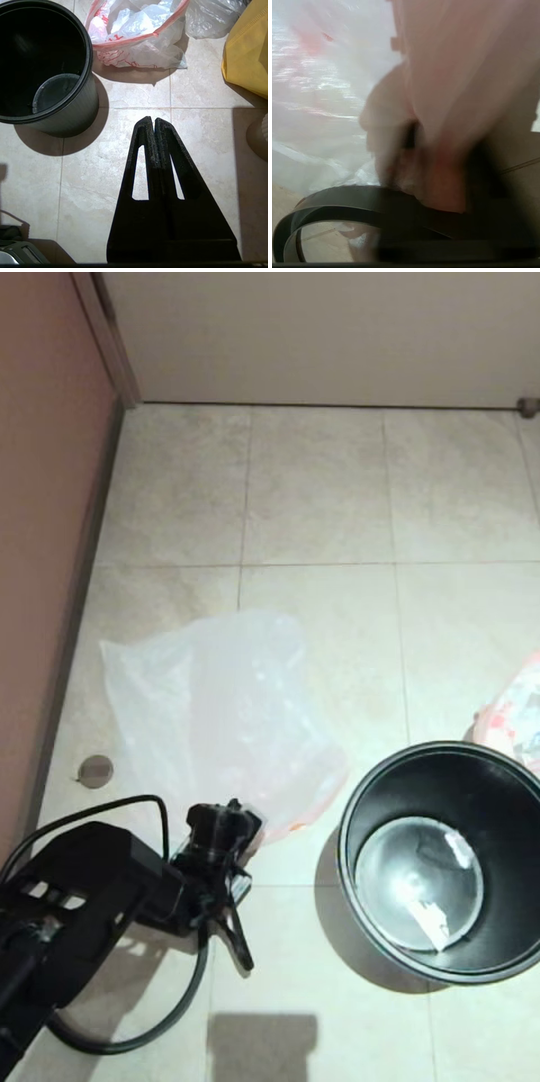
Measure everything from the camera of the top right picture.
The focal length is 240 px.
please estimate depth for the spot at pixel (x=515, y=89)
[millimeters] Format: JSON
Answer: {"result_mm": 137}
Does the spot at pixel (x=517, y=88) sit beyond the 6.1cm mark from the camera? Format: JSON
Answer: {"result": true}
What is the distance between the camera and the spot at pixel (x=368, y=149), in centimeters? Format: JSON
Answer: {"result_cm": 18.4}
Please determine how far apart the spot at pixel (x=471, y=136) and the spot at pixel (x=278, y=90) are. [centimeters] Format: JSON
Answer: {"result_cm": 14.4}
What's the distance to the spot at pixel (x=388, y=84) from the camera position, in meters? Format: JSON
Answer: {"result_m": 0.157}
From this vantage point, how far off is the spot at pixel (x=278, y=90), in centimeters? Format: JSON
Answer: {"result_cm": 18.5}
